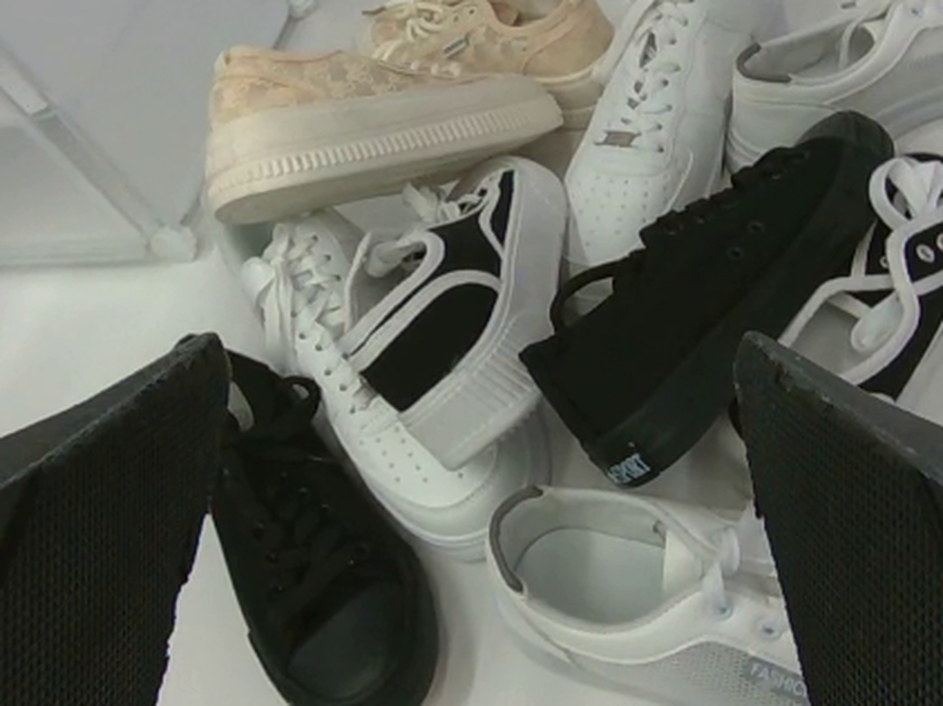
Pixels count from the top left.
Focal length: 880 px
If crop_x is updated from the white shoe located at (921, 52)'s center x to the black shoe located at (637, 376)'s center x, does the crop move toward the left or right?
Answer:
left
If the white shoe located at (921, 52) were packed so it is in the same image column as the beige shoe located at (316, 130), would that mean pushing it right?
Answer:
no
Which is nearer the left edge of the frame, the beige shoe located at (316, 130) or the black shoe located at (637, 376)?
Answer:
the beige shoe
